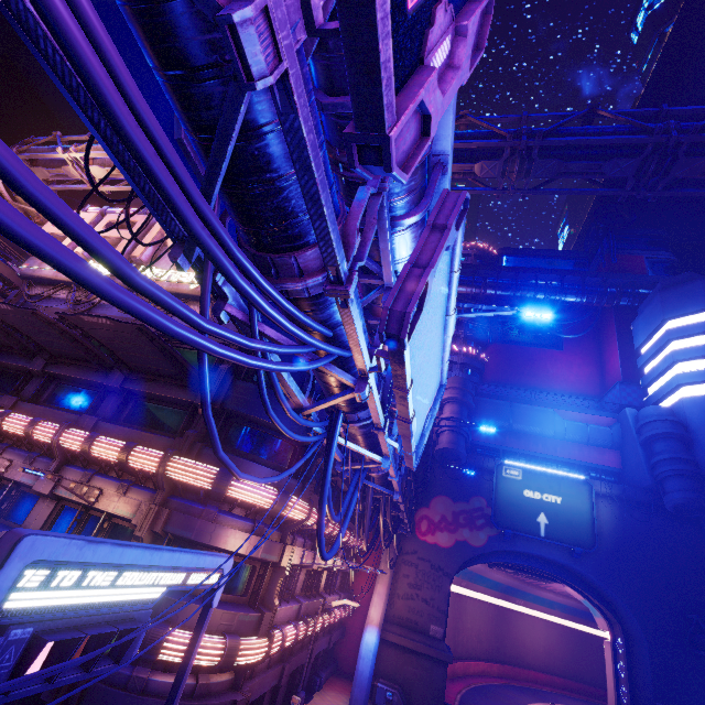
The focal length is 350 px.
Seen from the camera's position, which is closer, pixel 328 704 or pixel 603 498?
pixel 328 704

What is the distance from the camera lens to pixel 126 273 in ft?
7.59

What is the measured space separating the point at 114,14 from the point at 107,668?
853 centimetres

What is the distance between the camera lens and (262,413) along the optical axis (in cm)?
1461

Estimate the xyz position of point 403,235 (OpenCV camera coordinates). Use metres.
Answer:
(1.01, -2.30, 6.92)

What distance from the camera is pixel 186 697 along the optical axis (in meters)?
10.9

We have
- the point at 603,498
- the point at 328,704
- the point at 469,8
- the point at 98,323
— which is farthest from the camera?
the point at 603,498

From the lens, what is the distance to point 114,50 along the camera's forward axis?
1.90 meters

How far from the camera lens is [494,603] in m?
49.5

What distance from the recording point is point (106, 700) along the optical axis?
33.0ft

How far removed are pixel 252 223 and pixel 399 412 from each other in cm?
441

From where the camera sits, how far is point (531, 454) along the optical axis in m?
33.9

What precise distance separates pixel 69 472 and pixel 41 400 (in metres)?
5.39

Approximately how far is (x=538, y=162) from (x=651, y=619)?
104 ft

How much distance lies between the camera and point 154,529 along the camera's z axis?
1219 cm

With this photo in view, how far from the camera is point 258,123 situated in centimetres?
316

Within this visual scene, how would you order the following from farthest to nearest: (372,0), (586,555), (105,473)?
(586,555) > (105,473) > (372,0)

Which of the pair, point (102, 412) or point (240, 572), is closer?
point (240, 572)

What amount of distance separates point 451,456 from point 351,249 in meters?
28.7

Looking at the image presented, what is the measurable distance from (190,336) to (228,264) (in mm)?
636

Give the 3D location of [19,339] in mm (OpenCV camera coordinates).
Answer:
(-15118, -575, 15992)

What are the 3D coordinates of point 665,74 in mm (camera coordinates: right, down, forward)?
(44675, -39650, 50250)
